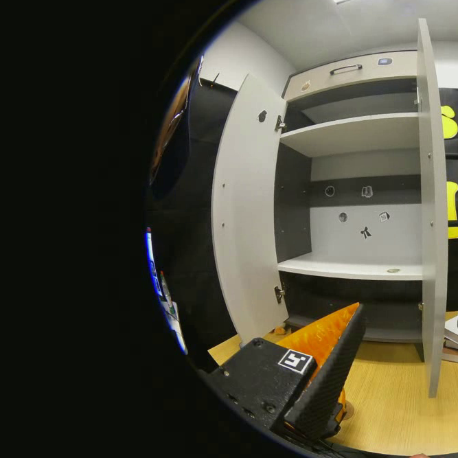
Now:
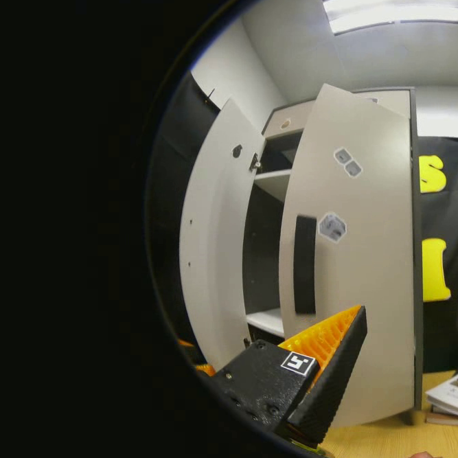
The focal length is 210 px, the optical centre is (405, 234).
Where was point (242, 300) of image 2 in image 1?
[274, 250]
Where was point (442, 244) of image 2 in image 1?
[455, 186]
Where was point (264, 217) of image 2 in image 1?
[290, 171]
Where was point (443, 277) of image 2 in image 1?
[455, 216]
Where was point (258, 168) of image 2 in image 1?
[283, 128]
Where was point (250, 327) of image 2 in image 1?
[281, 274]
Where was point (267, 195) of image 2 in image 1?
[292, 150]
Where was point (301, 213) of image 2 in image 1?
moved
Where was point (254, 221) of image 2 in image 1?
[281, 175]
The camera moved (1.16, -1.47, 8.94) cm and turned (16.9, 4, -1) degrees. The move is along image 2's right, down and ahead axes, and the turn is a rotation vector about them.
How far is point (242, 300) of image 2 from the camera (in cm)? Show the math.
Match in image 1: (274, 250)
Lens distortion: too large to triangulate
Depth by eye: about 47.0 cm
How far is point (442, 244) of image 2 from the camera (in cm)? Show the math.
Match in image 1: (455, 186)
Lens distortion: too large to triangulate
Depth by eye: about 86.7 cm
